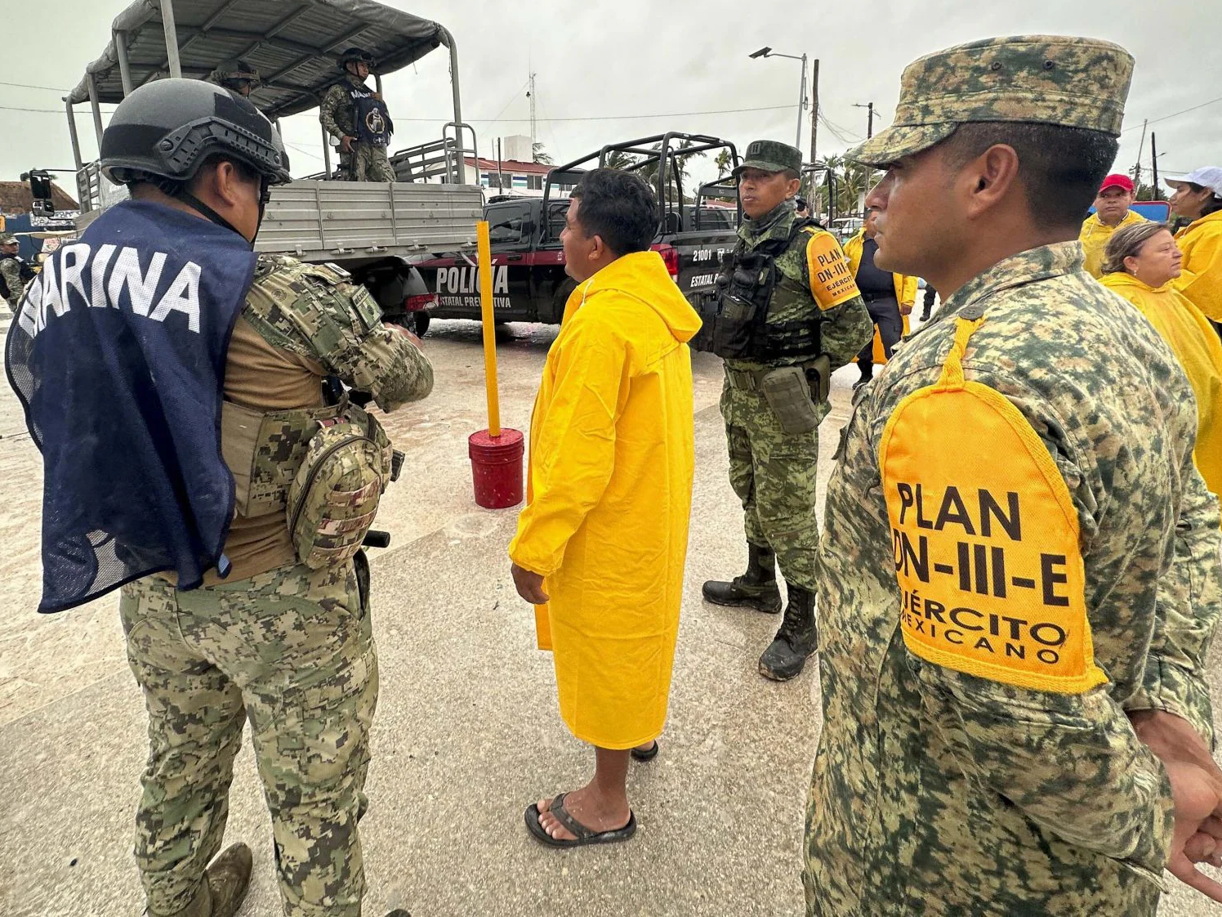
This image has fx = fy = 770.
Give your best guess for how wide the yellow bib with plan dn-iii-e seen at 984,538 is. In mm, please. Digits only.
167

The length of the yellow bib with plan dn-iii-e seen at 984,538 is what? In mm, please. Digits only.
339

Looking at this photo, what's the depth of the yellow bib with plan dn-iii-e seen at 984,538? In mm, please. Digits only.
696

